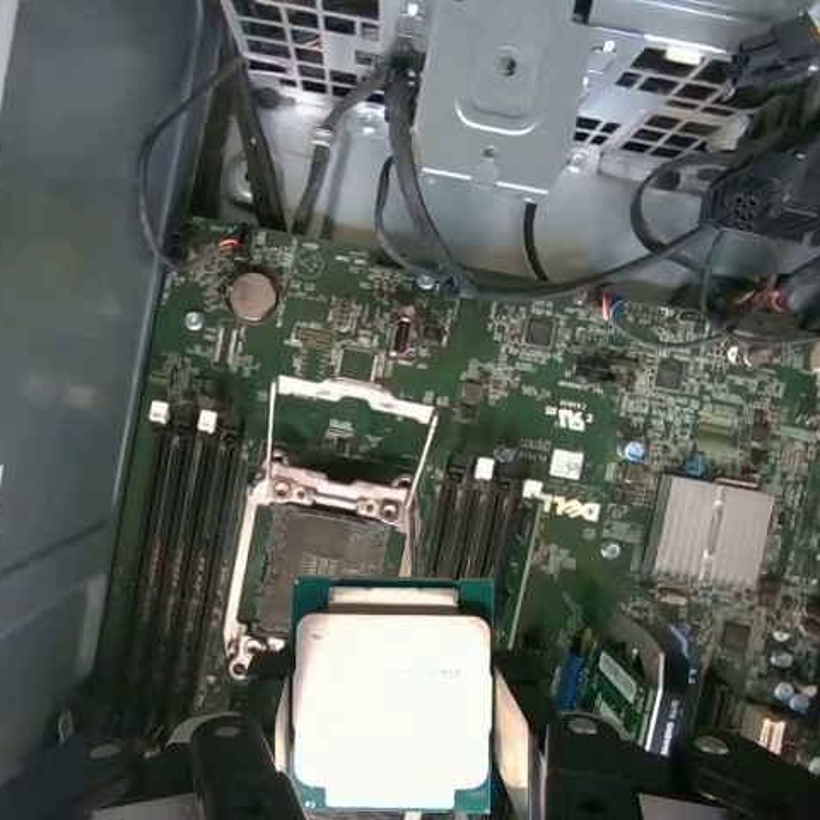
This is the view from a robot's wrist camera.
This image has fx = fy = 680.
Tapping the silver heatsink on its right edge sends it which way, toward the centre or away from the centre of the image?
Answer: Toward the centre
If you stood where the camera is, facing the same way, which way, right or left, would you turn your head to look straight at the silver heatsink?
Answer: Right
